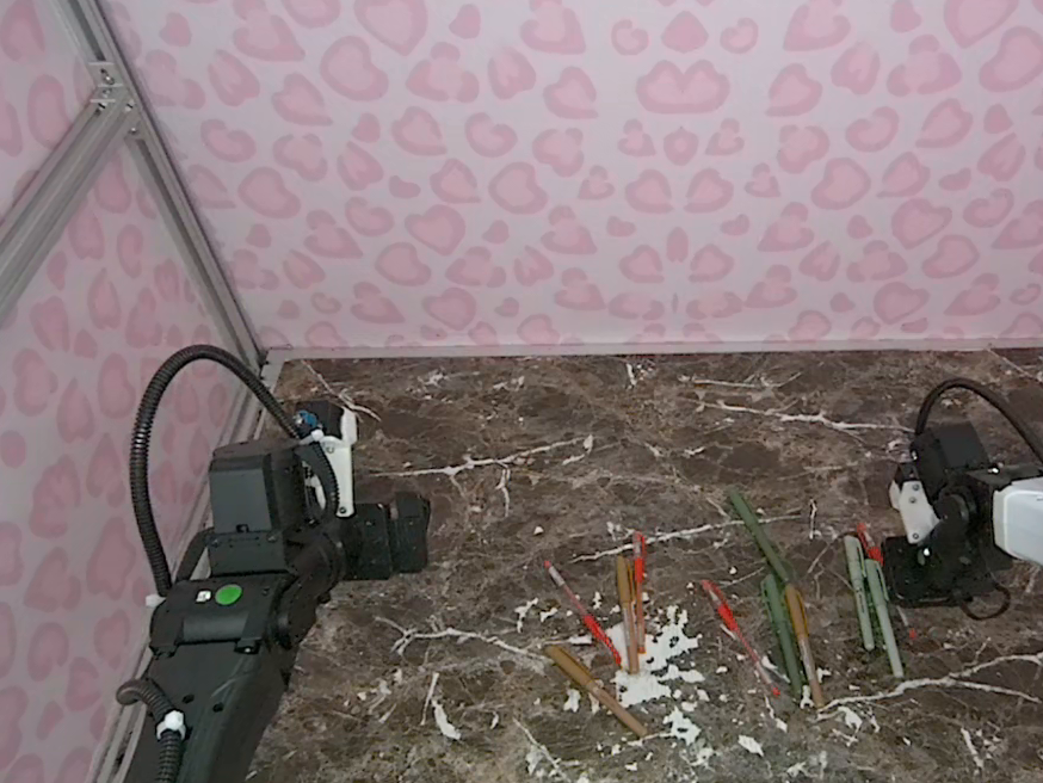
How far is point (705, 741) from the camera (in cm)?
88.9
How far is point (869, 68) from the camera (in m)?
0.971
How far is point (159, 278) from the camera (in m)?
1.061
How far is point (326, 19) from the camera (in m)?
0.922
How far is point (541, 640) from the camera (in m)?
0.957
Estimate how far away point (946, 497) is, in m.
0.753
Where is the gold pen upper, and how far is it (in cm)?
(625, 571), 100.4 cm
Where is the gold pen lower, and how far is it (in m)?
(574, 669), 0.932 m
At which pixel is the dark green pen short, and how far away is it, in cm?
(775, 600), 97.4 cm
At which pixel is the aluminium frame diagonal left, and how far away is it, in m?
(19, 230), 0.787 m
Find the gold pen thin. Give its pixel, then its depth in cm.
(795, 595), 98.6 cm
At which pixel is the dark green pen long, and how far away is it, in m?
(733, 492), 1.070 m
